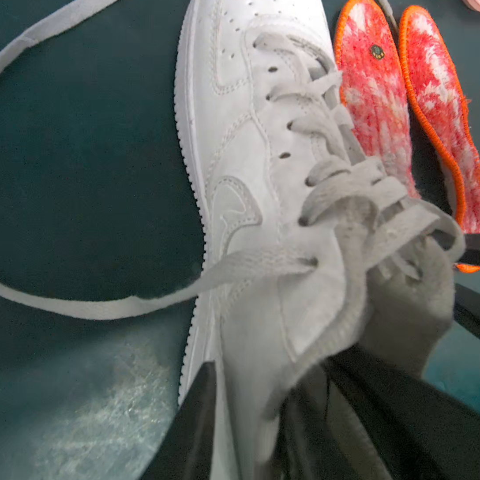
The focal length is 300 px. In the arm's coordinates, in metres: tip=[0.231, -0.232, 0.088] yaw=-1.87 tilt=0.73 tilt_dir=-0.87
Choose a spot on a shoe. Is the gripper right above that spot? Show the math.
Shoe: pixel (313, 226)
Where the gripper would land: (249, 384)
Gap right in the image ~ 0.014 m
Gap up in the image ~ 0.047 m
Image right, in the arm's axes = (cos(yaw), sin(yaw)) = (cos(-1.87), sin(-1.87)) = (-0.295, -0.956)
Image up, in the arm's axes = (-sin(yaw), cos(yaw)) = (0.956, -0.295)
Move = gap right * image right + gap up * image up = 0.014 * (-0.295, -0.956) + 0.047 * (0.956, -0.295) = (0.041, -0.027) m
New position = tip + move = (0.231, -0.232) + (0.041, -0.027) = (0.272, -0.259) m
Distance to move = sqrt(0.041**2 + (-0.027)**2) = 0.049 m
Lined up (within 0.02 m)? 0.049 >= 0.02, so no
